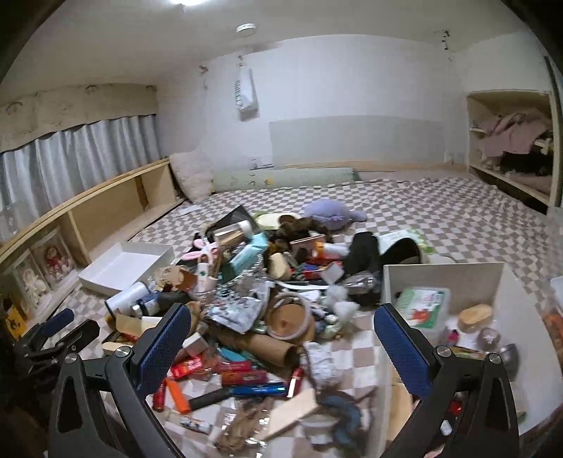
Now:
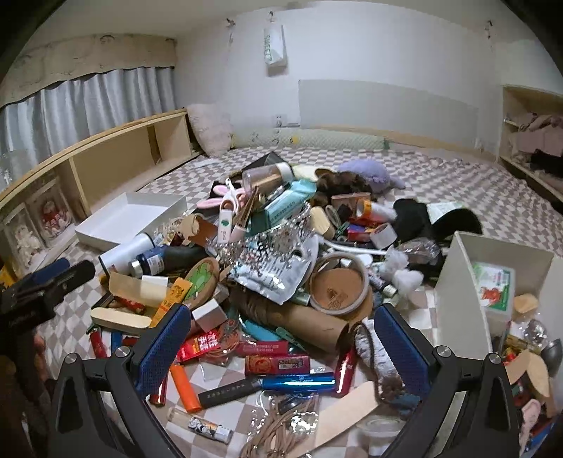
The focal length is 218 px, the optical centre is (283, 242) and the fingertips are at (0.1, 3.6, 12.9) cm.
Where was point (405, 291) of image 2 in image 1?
[343, 318]
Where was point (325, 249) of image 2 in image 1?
[280, 290]
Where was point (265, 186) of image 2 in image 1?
[230, 242]
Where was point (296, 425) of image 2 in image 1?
[255, 419]
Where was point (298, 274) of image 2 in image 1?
[255, 311]
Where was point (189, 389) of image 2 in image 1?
[182, 397]
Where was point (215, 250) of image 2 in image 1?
[196, 296]
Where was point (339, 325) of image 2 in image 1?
[285, 347]
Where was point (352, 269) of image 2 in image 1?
[299, 304]
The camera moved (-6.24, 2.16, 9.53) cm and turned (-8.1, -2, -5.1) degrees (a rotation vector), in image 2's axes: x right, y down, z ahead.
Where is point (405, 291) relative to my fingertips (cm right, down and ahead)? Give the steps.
In image 1: (343, 318)
Lens distortion: too large to triangulate
Estimated depth: about 25.4 cm
Right of the camera: about 16.3 cm
Down from the camera: about 6.6 cm
Offset = (right, down, depth) - fingertips = (16.3, 6.6, 25.4) - (0.1, 3.6, 12.9) = (16.2, 3.0, 12.5) cm
Is that point where the fingertips would close? no
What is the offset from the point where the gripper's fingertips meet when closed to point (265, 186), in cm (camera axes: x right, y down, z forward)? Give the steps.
In image 1: (230, 242)
Lens distortion: small
Without the rotation = (230, 242) rotated by (8.1, 2, 5.1) degrees = (239, 207)
Disparity in x = 239 - 265 = -26 px
Pixels from centre = 239 - 283 = -44 px
Depth = (focal length * move right - pixels from centre * move ahead) / disparity = (218 * (-6.24) - (-44) * 9.53) / (-26) = (-1360.32 - (-419.32)) / (-26) = -941 / (-26) = 36.2 cm
Right of the camera: about -3.1 cm
Down from the camera: about -9.6 cm
Offset = (right, down, depth) - fingertips = (-3.1, -9.6, 36.2) - (0.1, 3.6, 12.9) = (-3.2, -13.2, 23.3) cm
Is that point where the fingertips would close? no
